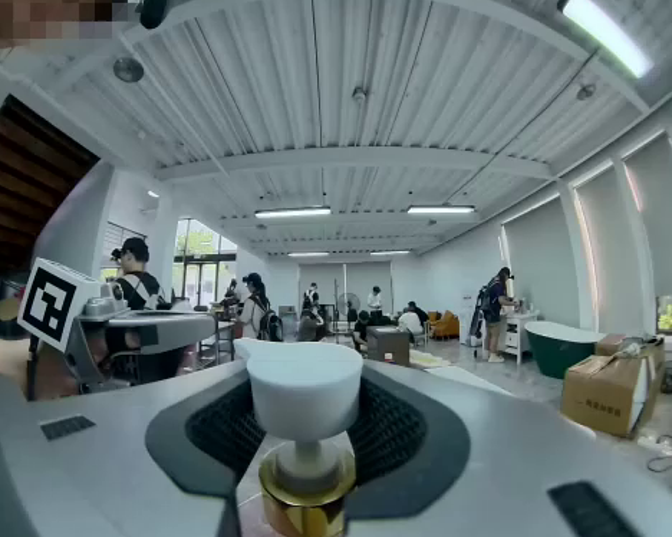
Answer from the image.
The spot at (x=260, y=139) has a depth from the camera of 197.5cm.
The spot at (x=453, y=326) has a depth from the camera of 558.0cm.
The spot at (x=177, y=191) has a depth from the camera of 244.2cm.
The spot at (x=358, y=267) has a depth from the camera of 633.8cm.
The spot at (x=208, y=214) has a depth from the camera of 345.0cm.
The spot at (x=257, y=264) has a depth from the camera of 583.6cm.
